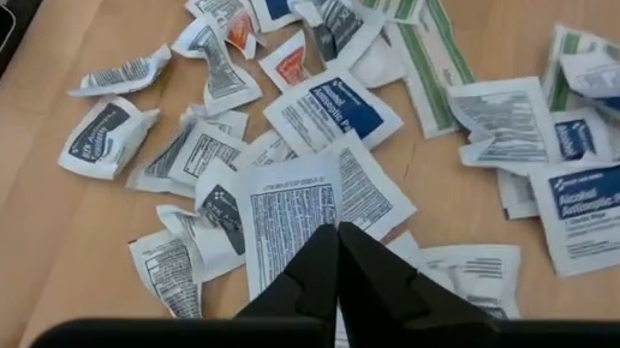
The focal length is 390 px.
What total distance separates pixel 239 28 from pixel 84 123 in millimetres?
104

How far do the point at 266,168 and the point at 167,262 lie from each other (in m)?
0.07

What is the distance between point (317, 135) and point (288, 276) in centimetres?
12.8

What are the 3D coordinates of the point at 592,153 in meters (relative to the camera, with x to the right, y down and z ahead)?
(0.126, -0.009, 0.177)

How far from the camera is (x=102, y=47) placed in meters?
0.23

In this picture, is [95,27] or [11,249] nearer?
[11,249]

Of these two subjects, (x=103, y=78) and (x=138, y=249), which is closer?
(x=138, y=249)

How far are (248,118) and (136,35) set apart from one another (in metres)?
0.09

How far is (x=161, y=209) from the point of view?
7.55 inches

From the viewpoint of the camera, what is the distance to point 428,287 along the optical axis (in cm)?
6.9

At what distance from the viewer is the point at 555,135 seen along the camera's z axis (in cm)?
18.2

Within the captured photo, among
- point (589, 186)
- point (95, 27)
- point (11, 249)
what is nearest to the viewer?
point (589, 186)

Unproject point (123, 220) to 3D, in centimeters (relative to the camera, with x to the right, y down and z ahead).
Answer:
(-9.8, 2.4, 20.1)

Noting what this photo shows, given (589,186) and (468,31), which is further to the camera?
(468,31)

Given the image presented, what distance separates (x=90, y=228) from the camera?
0.20 metres

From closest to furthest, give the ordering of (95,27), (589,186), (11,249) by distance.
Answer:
(589,186), (11,249), (95,27)

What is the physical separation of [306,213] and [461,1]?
14.6cm

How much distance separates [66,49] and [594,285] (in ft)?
1.01

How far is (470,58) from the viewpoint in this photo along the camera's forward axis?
206 millimetres

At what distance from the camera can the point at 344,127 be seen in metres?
0.19

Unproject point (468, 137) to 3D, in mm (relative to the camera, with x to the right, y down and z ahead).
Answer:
(76, -18, 189)

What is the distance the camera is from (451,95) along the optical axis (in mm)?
196

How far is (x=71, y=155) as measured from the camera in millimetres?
209
